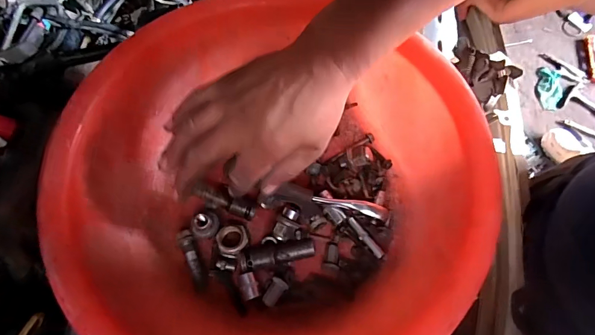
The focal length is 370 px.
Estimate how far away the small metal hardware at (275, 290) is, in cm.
36.8
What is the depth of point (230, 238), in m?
0.386
